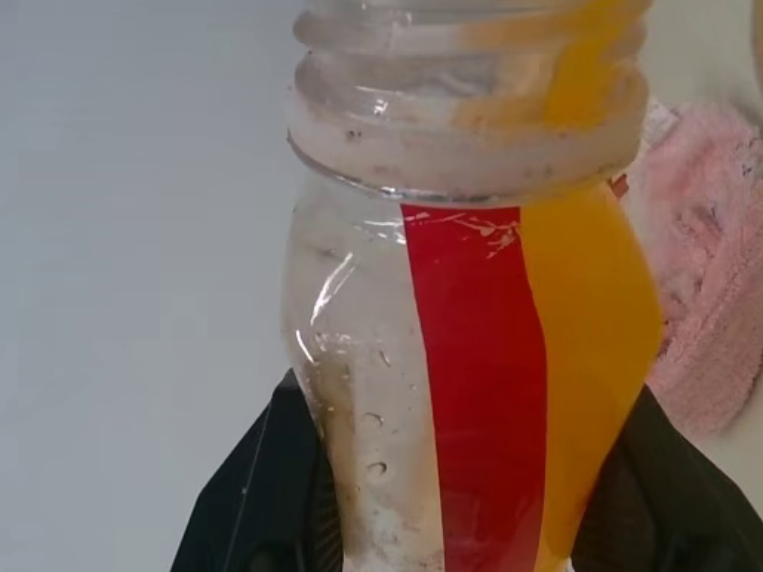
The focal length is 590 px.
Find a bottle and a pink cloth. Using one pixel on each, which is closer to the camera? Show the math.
Bottle: at (471, 322), depth ≈ 6.0 cm
Pink cloth: at (708, 237), depth ≈ 31.1 cm
Compare the depths: 6.0 < 31.1
Closer to the camera: bottle
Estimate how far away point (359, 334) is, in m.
0.07
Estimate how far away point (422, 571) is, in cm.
7.7
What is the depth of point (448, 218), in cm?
6.1
